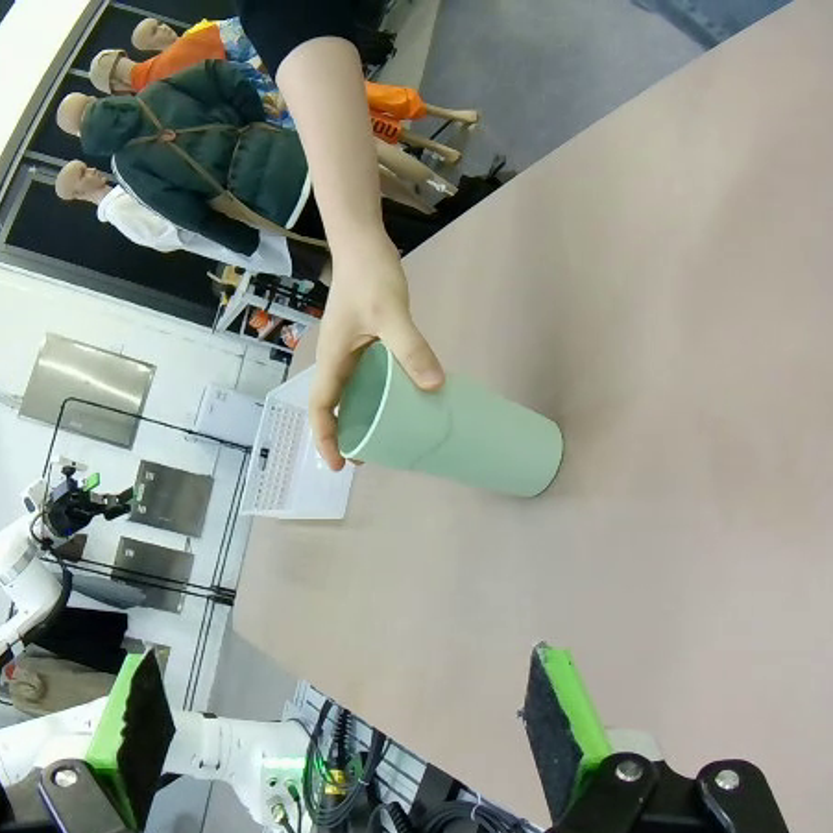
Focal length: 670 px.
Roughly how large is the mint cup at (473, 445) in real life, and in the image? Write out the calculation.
Actual size ≈ 17.0 cm
Edges: (345, 392), (551, 478)
Size in pixels = sqrt((551 - 345)^2 + (478 - 392)^2) = 223 px
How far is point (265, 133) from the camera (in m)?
2.02
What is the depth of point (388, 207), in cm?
225.4
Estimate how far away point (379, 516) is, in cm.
77.4
